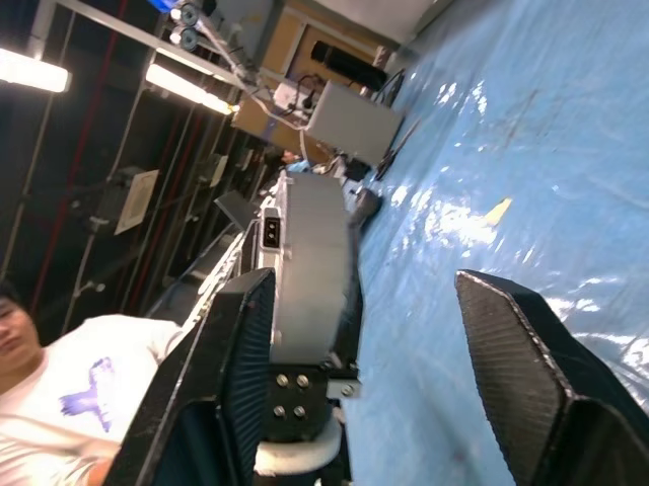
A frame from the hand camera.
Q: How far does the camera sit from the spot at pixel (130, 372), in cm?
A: 97.5
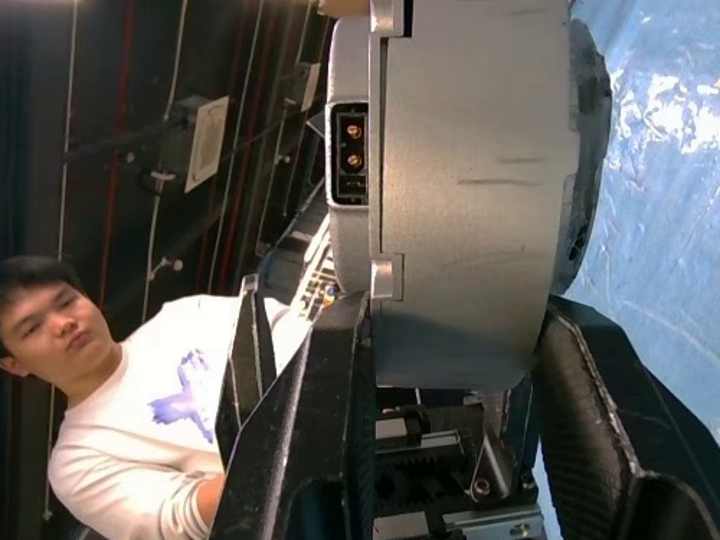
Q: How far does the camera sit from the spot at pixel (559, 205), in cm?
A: 7.6
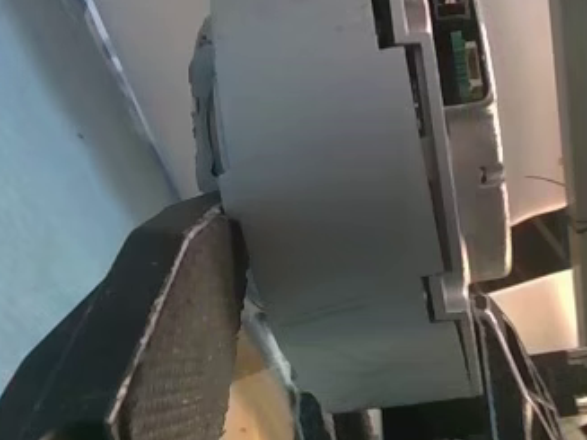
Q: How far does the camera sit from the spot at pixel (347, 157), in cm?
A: 9.3
